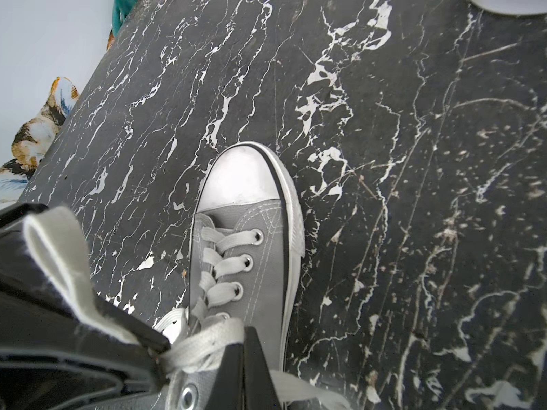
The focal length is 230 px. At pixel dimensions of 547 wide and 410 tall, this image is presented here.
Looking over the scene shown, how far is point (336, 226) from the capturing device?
0.570ft

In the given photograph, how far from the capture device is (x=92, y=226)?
26.9 centimetres

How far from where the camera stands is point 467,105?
0.18 metres

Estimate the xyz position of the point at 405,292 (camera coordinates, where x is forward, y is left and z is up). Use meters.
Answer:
(0.148, -0.078, -0.049)

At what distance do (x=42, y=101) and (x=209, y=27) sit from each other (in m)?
0.42

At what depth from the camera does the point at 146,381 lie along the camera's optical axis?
0.08 m

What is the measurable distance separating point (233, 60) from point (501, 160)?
10.46 inches

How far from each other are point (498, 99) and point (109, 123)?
1.477 feet

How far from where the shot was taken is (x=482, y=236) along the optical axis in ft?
0.48

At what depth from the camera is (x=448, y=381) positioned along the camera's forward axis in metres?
0.13

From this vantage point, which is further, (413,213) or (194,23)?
(194,23)

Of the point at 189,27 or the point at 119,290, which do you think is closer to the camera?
the point at 119,290

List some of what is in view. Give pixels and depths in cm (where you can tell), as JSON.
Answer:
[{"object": "white lace strand", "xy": [206, 341]}, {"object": "shoe", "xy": [245, 245], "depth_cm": 17.2}]

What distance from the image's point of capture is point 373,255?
0.16 meters

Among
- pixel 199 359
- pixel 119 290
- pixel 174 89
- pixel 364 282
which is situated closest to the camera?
pixel 199 359

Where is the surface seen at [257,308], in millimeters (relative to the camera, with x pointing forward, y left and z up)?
(156, 12, -66)

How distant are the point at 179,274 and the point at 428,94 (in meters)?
0.24

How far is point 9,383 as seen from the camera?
7.5 cm
